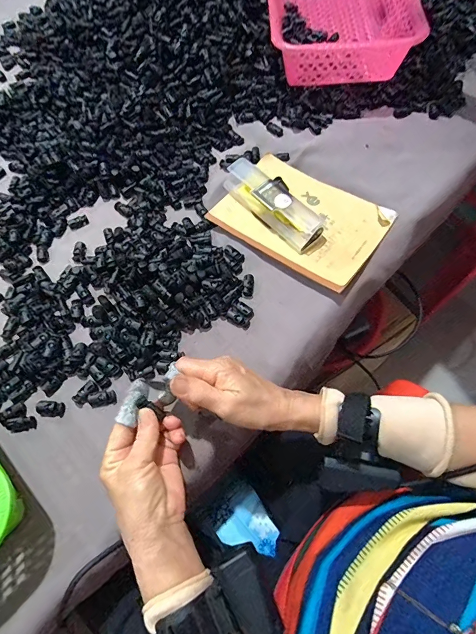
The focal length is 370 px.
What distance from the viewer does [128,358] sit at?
0.410 m

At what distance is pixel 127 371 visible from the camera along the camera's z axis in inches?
16.11

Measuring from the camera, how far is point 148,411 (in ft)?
1.106

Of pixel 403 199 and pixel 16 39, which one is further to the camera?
pixel 16 39

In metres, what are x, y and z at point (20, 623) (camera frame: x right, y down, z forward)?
(-0.187, 0.264, 0.315)

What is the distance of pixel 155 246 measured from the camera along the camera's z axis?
1.546 ft

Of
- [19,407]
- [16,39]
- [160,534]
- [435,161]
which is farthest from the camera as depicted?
[16,39]

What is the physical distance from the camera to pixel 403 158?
1.777 feet

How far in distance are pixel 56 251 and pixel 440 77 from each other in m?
0.635

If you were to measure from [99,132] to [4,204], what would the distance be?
0.563 feet

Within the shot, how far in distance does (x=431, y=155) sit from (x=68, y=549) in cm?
66.8

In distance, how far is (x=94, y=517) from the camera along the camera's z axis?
349mm

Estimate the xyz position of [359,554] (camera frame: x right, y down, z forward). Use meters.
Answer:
(0.099, 0.195, 0.299)

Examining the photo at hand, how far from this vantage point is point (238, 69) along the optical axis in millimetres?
581

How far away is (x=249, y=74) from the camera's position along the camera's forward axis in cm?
59.1

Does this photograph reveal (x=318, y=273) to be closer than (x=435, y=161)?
Yes

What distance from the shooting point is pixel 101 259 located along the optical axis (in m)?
0.466

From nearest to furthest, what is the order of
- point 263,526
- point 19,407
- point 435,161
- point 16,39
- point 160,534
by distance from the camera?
1. point 160,534
2. point 19,407
3. point 263,526
4. point 435,161
5. point 16,39

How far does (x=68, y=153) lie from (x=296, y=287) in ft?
1.275

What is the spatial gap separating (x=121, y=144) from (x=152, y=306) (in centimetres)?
27.3

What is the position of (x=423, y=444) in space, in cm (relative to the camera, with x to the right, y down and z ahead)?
(15.9, 10.9, 31.3)

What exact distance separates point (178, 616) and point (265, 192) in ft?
1.418

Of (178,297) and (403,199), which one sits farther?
(403,199)
